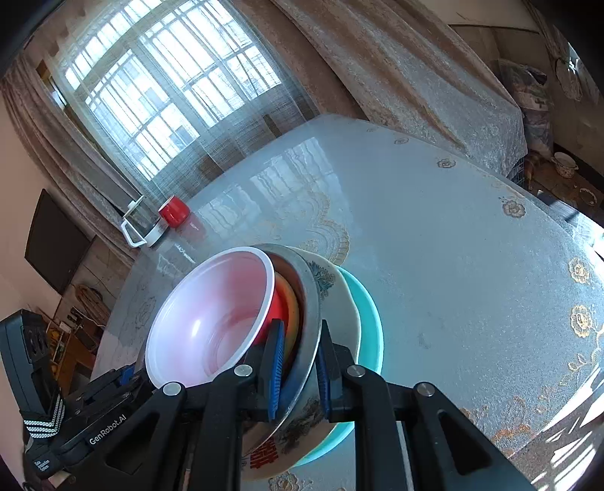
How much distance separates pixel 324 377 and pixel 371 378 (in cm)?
1.7

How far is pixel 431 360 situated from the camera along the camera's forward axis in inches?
5.06

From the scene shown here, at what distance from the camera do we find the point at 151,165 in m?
1.041

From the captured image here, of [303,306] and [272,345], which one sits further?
[303,306]

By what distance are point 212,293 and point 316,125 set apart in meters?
0.690

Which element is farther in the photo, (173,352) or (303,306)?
(173,352)

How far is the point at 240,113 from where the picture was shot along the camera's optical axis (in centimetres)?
91.8

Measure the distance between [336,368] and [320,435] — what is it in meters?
0.049

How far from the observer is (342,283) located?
6.05 inches

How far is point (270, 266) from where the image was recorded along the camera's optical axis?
0.138m

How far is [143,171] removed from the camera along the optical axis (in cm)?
101.4

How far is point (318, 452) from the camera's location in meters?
0.108

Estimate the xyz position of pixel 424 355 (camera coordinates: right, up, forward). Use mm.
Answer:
(87, -63, 133)

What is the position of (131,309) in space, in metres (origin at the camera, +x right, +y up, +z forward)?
(-0.438, -0.121, 0.490)

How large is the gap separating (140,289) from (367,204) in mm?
613

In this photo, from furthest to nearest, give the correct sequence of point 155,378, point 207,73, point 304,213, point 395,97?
point 207,73, point 395,97, point 304,213, point 155,378

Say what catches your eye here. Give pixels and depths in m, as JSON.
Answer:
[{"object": "teal plate", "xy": [368, 314], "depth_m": 0.159}, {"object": "red bowl", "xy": [275, 313], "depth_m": 0.121}, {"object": "patterned plate", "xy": [345, 302], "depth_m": 0.144}]

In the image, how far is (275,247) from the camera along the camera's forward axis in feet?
0.546
